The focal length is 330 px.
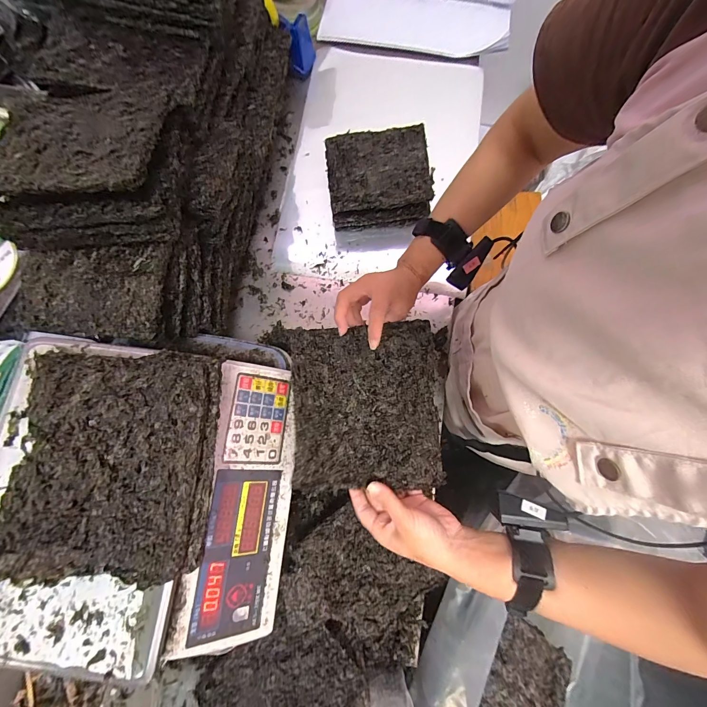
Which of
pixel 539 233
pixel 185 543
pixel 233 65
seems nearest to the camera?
pixel 539 233

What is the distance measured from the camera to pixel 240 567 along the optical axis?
0.395 m

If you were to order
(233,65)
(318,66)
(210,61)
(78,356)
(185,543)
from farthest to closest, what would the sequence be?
(318,66), (233,65), (210,61), (78,356), (185,543)

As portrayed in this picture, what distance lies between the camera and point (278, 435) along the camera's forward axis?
0.437 m

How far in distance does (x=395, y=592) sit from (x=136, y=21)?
937 millimetres

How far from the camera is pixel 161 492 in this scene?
305mm

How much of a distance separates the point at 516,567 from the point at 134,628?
38.0 cm

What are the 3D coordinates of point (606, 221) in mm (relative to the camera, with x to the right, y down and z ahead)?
(160, -84, 207)

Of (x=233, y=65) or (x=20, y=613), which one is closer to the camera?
(x=20, y=613)

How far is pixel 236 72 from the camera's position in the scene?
61.5 cm

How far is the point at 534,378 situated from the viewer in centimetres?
26.5

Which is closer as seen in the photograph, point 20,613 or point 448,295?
point 20,613

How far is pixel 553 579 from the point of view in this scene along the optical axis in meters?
0.314

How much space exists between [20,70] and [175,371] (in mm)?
707

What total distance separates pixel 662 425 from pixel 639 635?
0.225 m

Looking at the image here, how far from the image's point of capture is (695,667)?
10.40 inches

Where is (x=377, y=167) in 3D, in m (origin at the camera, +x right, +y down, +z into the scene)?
(0.048, -0.379, 0.671)

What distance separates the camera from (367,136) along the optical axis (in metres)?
0.694

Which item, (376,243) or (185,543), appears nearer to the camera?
(185,543)

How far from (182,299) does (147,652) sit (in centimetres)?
41.3

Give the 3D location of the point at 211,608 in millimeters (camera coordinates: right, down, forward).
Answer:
(-161, 289, 372)

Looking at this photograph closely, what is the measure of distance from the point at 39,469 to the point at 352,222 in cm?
62.3

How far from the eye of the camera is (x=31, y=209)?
387 millimetres
